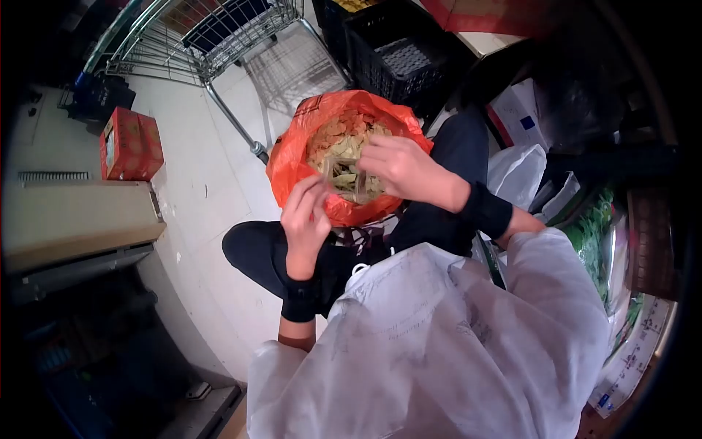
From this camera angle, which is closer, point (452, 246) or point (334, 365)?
point (334, 365)

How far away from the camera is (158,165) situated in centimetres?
113.8

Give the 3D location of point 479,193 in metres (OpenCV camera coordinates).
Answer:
(0.218, -0.042, 0.312)

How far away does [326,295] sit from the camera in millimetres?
440

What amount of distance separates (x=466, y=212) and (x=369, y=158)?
17.9 centimetres

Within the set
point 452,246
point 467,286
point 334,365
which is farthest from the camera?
point 452,246

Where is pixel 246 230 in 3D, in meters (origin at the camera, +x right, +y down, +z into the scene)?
(-0.248, 0.026, 0.535)

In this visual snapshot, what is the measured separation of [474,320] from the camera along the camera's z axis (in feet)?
0.735

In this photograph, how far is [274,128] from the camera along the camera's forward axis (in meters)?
1.099

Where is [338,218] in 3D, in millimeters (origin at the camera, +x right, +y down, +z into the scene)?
(-16, -5, 664)

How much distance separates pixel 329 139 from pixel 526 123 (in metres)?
0.772

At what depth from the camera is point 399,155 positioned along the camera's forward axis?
0.276m

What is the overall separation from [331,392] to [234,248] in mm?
435

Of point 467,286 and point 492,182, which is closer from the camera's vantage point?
point 467,286

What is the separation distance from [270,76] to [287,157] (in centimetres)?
87.7

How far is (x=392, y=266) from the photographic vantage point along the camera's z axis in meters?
0.412

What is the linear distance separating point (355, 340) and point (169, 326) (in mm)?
1864

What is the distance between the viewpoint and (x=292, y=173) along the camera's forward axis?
56.4 cm

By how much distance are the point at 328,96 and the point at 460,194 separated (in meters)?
0.397

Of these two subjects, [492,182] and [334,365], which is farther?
[492,182]

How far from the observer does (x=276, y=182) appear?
1.884 feet

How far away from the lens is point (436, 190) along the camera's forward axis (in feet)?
0.977

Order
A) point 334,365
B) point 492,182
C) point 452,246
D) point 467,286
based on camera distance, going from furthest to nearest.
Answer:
point 492,182, point 452,246, point 467,286, point 334,365
